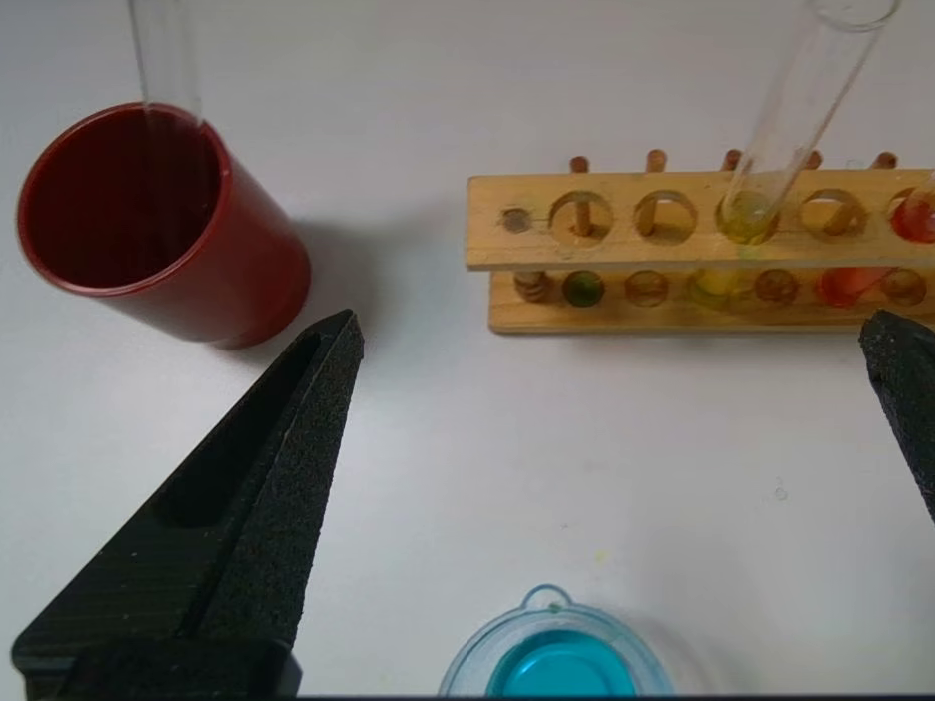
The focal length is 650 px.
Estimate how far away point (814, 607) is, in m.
0.273
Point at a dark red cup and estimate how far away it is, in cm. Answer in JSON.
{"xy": [154, 222], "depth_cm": 29.8}
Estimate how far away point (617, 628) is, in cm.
24.7
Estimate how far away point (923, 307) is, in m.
0.300
